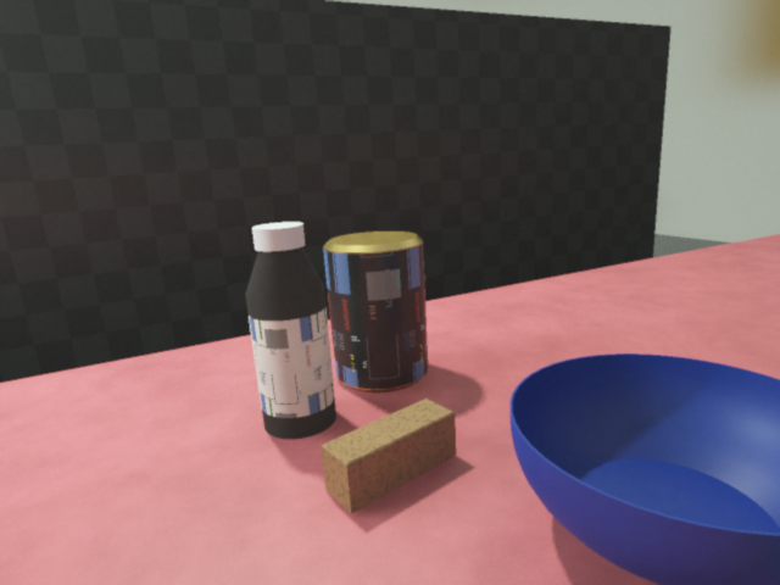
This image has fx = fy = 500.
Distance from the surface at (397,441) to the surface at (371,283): 4.8in
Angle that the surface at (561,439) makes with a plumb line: 42°
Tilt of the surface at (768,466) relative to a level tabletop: 47°
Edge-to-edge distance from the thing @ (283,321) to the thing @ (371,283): 1.0in
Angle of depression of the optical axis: 15°
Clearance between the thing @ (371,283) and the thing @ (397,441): 2.6in
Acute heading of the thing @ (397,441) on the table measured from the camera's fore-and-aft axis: 53°
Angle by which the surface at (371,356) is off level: 90°
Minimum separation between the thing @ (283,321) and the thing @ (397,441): 2.1in
